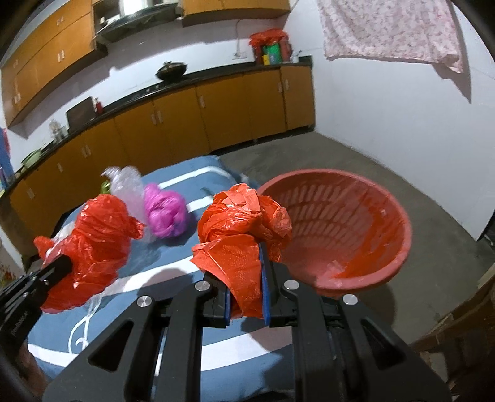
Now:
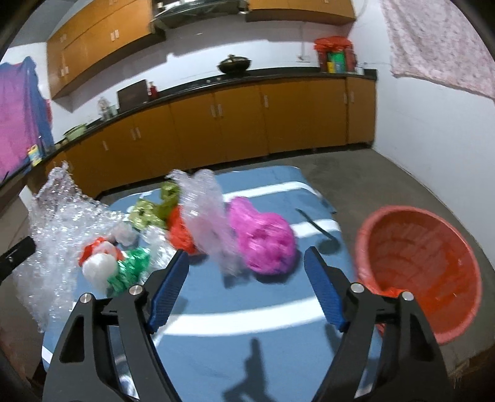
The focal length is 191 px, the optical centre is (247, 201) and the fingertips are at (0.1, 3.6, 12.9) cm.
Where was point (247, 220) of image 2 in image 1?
[151, 199]
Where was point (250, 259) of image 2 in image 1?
[152, 227]
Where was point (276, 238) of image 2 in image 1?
[169, 208]
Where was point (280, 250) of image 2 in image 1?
[173, 217]
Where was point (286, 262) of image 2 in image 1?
[179, 226]
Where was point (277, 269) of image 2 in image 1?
[171, 232]
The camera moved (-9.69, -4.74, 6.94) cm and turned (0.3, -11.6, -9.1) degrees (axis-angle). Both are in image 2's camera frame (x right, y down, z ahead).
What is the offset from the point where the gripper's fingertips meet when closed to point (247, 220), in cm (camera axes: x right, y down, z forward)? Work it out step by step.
Same point in image 1: (151, 199)
Lens distortion: too large to triangulate
Depth ≈ 24.9 cm
Right of the camera = (x - centre x) · depth / focal length = (247 - 247) · 24.9 / 191 = 0.0 cm
Down from the camera = (y - centre y) · depth / focal length = (220 - 201) · 24.9 / 191 = 2.5 cm
From the fingertips = (right, down, depth) - fingertips = (0.0, 2.5, 24.9) - (0.1, 3.6, 12.9) = (-0.1, -1.1, 12.0) cm
Between the fingers? no
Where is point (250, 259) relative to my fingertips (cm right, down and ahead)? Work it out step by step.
Same point in image 1: (152, 227)
Lens distortion: too large to triangulate
Depth ≈ 22.0 cm
Right of the camera ≈ 0.4 cm
Down from the camera ≈ 6.9 cm
From the fingertips = (right, down, depth) - fingertips = (0.4, 6.9, 22.0) - (0.1, 3.6, 12.9) = (0.3, 3.3, 9.1) cm
Between the fingers? no
